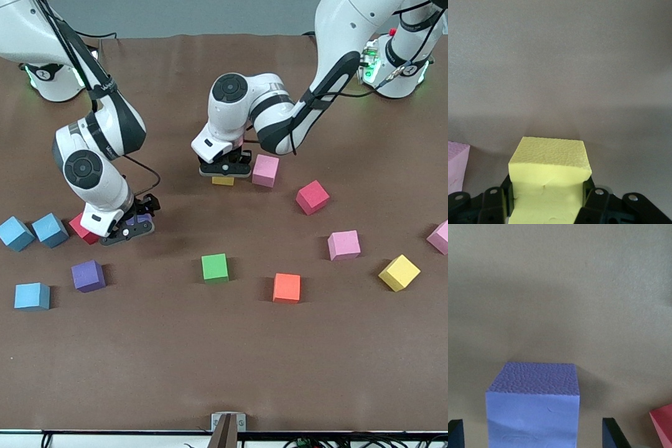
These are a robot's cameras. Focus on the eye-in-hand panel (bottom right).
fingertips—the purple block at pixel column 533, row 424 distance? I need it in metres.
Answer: 0.020
